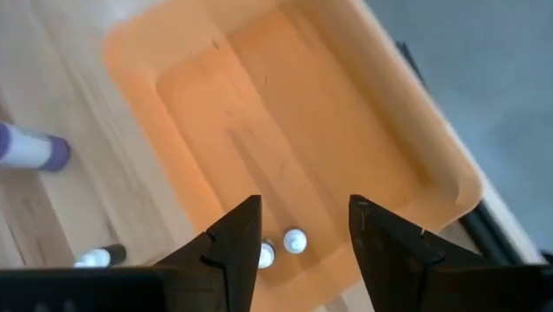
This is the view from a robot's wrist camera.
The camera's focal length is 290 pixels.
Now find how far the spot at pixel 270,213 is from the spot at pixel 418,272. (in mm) ~203 mm
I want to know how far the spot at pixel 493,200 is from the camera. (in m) ~0.248 m
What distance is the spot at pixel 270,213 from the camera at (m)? ~0.259 m
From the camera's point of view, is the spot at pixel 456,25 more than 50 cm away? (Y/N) Y
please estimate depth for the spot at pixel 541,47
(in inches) ~43.4 in
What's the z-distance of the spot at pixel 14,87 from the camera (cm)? ~28.8 cm
